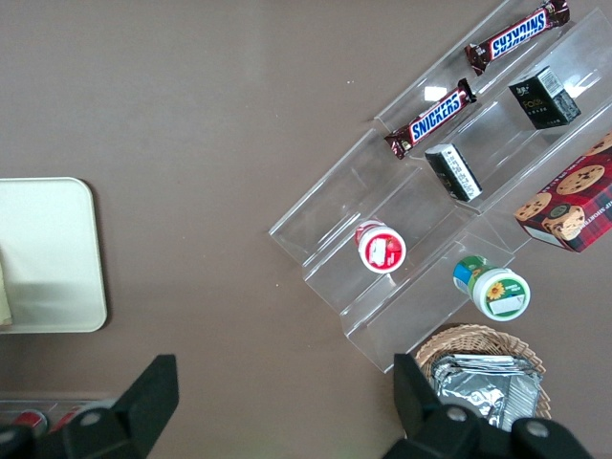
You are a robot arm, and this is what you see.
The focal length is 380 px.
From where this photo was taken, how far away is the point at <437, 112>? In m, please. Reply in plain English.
From the lens, the point at <437, 112> is about 0.494 meters away.

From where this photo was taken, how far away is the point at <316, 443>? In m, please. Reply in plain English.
From the lens, the point at <316, 443> is about 0.677 meters away.

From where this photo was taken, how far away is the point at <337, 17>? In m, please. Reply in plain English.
From the lens, the point at <337, 17> is about 0.560 meters away.

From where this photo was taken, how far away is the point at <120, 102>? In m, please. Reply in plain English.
From the lens, the point at <120, 102> is about 0.584 meters away.

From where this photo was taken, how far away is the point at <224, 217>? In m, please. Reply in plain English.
From the lens, the point at <224, 217> is about 0.612 meters away.

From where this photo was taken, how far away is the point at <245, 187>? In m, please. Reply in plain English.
From the lens, the point at <245, 187> is about 0.603 meters away.

